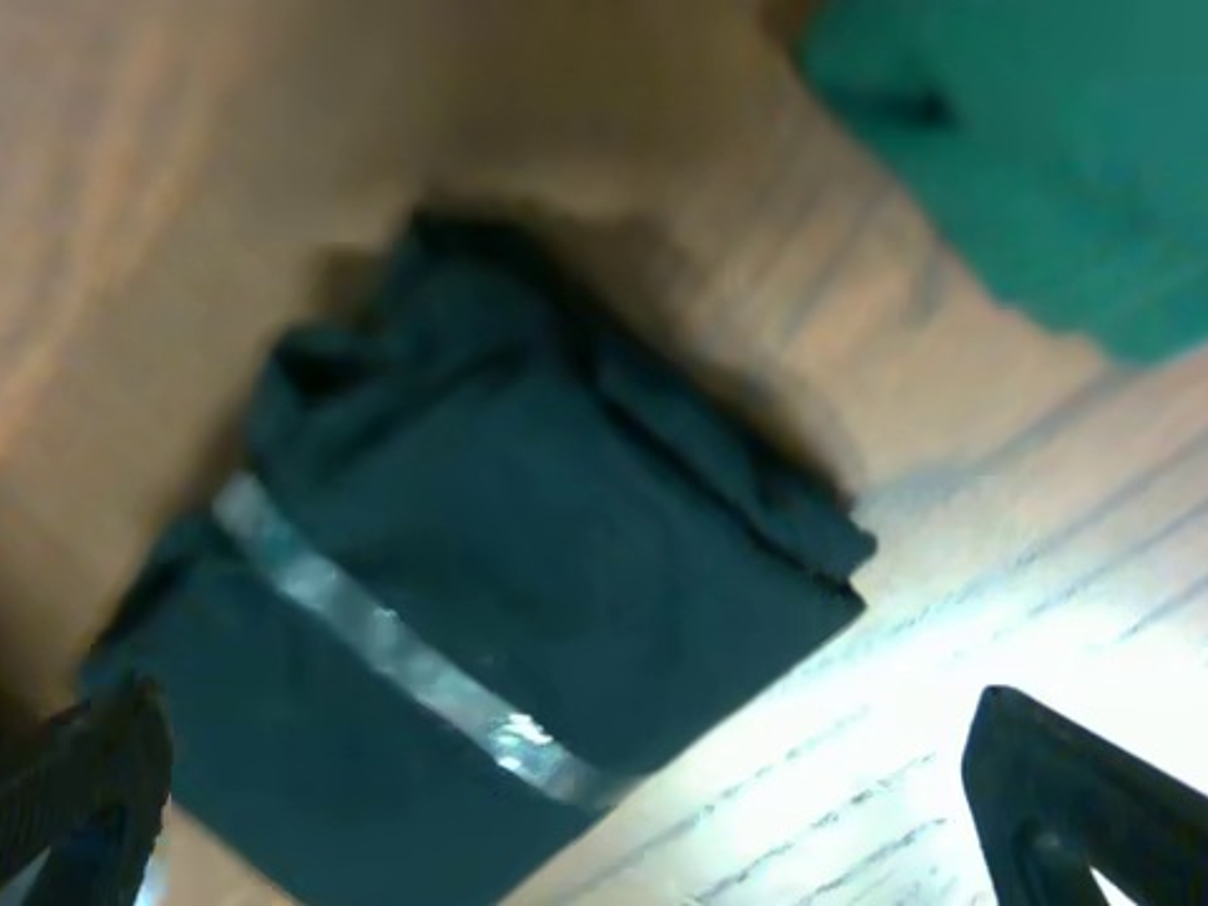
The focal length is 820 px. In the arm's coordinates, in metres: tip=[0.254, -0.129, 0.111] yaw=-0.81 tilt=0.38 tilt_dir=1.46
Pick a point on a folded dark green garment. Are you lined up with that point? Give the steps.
Folded dark green garment: pixel (549, 542)
Going straight down, the gripper lands at: (667, 552)
Error right in the picture ≈ -0.026 m
Error up in the picture ≈ 0.001 m
Picture right, in the arm's axes = (cos(yaw), sin(yaw)) = (cos(-0.81), sin(-0.81)) = (0.689, -0.724)
Picture up, in the arm's axes = (-sin(yaw), cos(yaw)) = (0.724, 0.689)
Move = error right × picture right + error up × picture up = -0.026 × (0.689, -0.724) + 0.001 × (0.724, 0.689) = (-0.017, 0.020) m
New position = tip + move = (0.254, -0.129) + (-0.017, 0.020) = (0.237, -0.109) m
Distance to move = √((-0.017)² + 0.020²) = 0.026 m
Lined up (within 0.02 m)? 0.026 ≥ 0.02, so no
